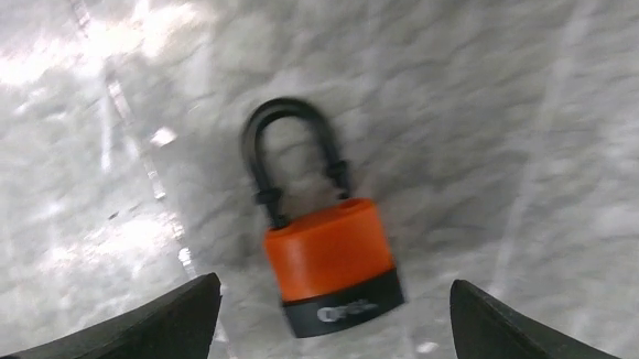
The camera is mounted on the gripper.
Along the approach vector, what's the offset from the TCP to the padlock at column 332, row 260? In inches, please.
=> about 0.3 in
